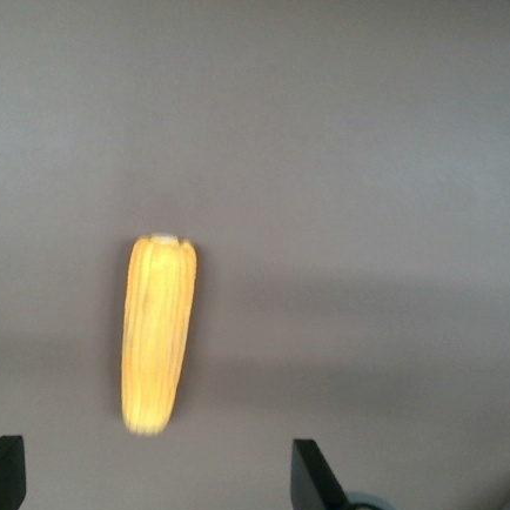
Prompt: What's the spacing between the jaw tips and the corn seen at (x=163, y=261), in cm?
Response: Around 17.9 centimetres to the corn.

